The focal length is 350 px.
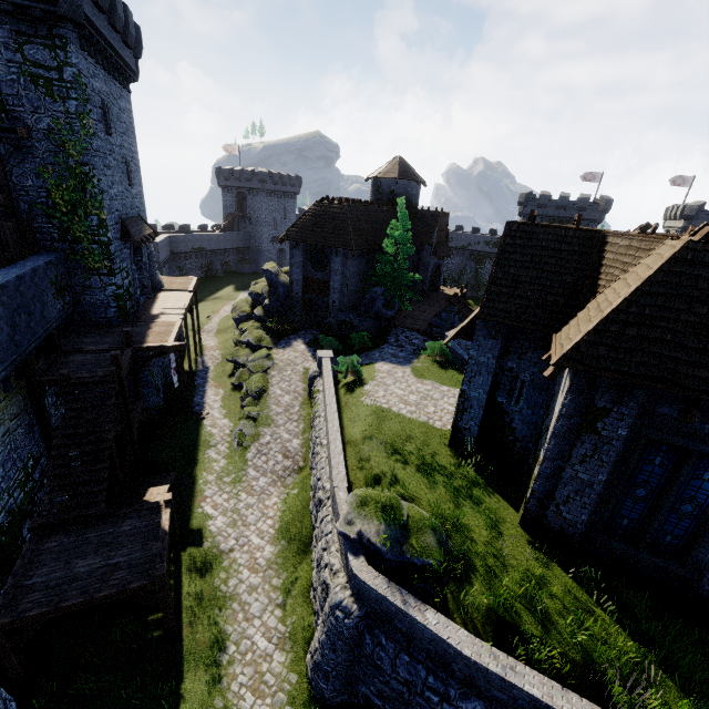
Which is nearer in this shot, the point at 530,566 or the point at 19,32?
the point at 530,566

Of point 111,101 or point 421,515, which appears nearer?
point 421,515

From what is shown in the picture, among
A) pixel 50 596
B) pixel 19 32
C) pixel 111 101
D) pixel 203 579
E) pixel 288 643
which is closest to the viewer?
pixel 50 596

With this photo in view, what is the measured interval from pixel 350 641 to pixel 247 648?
14.9 ft

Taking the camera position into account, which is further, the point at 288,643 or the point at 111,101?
the point at 111,101

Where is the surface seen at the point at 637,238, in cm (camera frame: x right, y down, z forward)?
(863, -353, 1081)

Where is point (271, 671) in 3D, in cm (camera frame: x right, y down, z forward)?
(-265, 1018, 1137)

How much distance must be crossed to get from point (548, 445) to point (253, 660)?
1170 cm

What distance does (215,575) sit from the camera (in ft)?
45.6

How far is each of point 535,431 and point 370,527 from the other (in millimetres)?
7375

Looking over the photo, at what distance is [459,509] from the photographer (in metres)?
12.1

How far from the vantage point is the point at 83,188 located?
17.8 meters

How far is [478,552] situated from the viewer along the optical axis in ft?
34.2

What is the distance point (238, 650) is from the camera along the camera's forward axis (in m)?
11.8

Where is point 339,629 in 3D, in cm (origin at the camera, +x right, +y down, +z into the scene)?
(-41, 759, 977)

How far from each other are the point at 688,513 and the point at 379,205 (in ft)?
104

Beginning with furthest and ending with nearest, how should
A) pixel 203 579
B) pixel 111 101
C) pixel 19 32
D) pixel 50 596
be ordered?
pixel 111 101
pixel 19 32
pixel 203 579
pixel 50 596

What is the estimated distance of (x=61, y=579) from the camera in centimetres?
1027

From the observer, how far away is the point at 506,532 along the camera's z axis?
11.4 m

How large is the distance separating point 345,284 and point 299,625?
22555 millimetres

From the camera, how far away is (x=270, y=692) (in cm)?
1091

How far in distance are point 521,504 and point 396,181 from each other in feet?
110

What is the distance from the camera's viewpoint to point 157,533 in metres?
11.9
